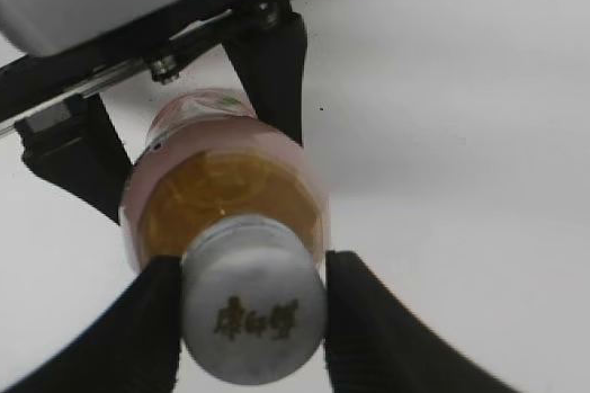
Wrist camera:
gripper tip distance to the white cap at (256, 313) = 20 millimetres.
